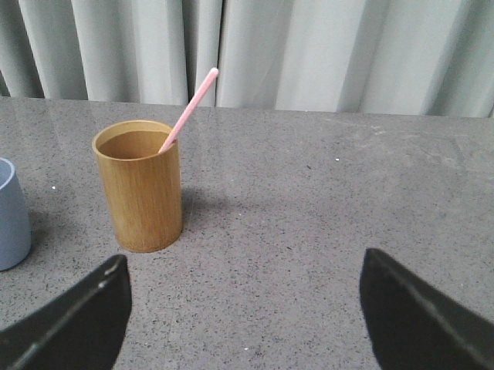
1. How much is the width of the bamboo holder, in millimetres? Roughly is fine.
77 millimetres.
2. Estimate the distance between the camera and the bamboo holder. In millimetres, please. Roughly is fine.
363 millimetres.
